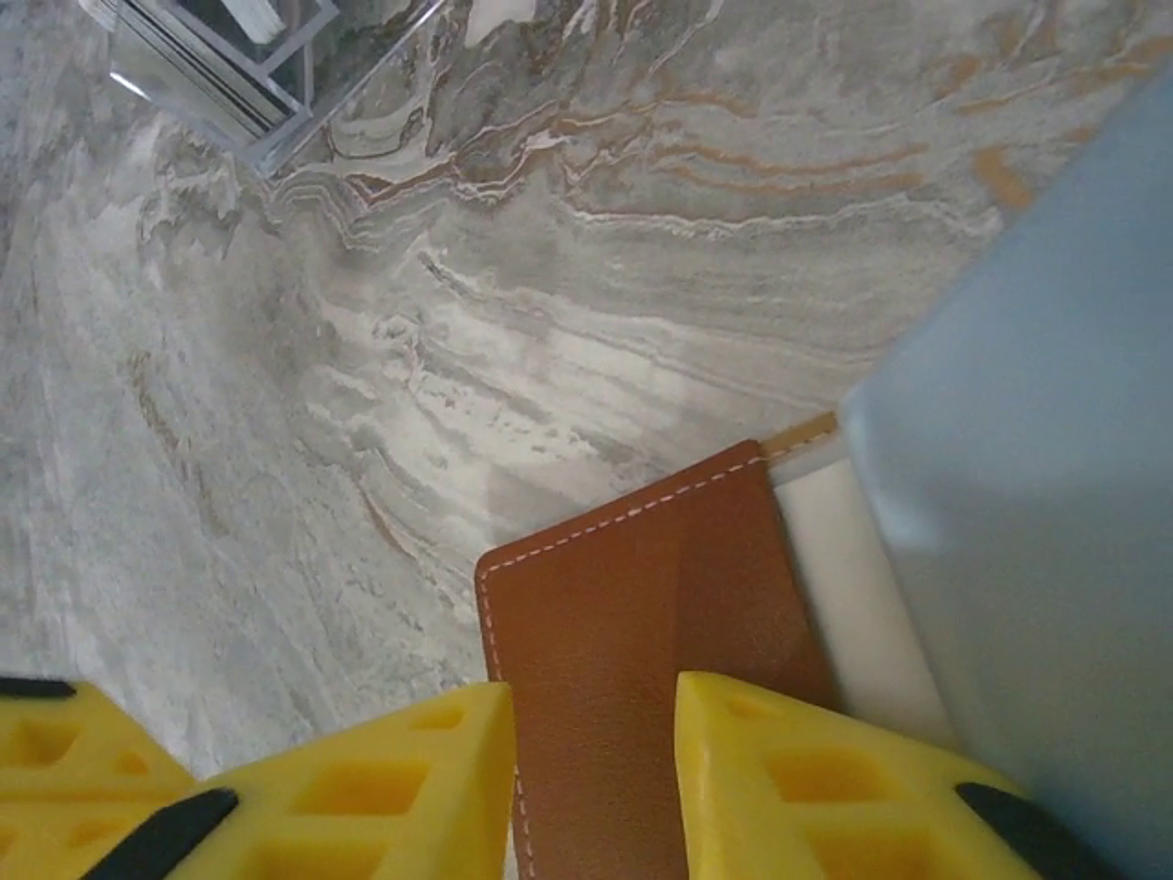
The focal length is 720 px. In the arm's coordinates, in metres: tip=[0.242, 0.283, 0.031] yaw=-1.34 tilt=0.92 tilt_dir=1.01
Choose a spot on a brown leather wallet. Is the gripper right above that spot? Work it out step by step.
Brown leather wallet: at (666, 582)
Spot straight below the gripper: (666, 694)
Gap right in the image ~ 0.001 m
Gap up in the image ~ 0.016 m
Image right, in the arm's axes = (cos(yaw), sin(yaw)) = (cos(-1.34), sin(-1.34)) = (0.229, -0.973)
Image up, in the arm's axes = (-sin(yaw), cos(yaw)) = (0.973, 0.229)
Move = gap right * image right + gap up * image up = 0.001 * (0.229, -0.973) + 0.016 * (0.973, 0.229) = (0.016, 0.003) m
Goal = tip + move = (0.242, 0.283) + (0.016, 0.003) = (0.258, 0.286) m
Length of the move = sqrt(0.016**2 + 0.003**2) = 0.016 m
Lined up (within 0.02 m)? 0.016 < 0.02, so yes
